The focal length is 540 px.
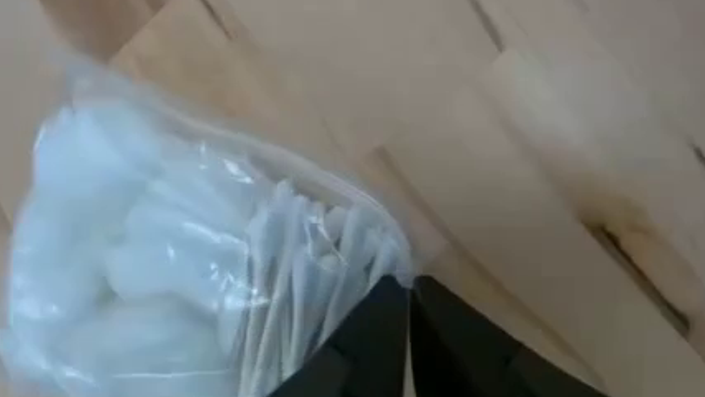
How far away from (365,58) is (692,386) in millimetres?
86

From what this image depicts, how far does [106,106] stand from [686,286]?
5.18 inches

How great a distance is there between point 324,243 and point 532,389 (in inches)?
2.33

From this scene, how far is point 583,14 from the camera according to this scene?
99 mm

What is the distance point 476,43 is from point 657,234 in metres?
0.05

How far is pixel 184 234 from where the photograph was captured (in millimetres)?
123

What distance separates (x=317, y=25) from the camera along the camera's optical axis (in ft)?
0.38

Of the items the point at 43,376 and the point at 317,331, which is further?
the point at 43,376

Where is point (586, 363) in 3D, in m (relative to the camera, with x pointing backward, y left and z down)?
(-0.097, -0.043, 0.030)

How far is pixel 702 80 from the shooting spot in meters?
0.09

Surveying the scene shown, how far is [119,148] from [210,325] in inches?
1.90

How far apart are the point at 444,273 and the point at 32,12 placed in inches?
5.12

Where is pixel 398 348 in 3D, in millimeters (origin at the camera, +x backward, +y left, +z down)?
(-74, -6, 21)

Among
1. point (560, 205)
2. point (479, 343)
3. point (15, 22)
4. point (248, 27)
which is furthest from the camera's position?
point (15, 22)

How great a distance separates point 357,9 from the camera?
11.4cm

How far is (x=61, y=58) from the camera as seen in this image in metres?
0.14

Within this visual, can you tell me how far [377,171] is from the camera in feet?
0.37

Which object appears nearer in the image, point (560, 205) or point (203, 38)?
point (560, 205)

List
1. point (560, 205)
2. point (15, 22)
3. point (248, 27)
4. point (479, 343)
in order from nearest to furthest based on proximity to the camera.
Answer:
point (479, 343) → point (560, 205) → point (248, 27) → point (15, 22)

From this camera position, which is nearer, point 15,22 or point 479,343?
point 479,343

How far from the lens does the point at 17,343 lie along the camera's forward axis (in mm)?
140

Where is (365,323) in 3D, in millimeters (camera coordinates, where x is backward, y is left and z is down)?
(-81, -2, 19)

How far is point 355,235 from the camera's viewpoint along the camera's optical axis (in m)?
0.11
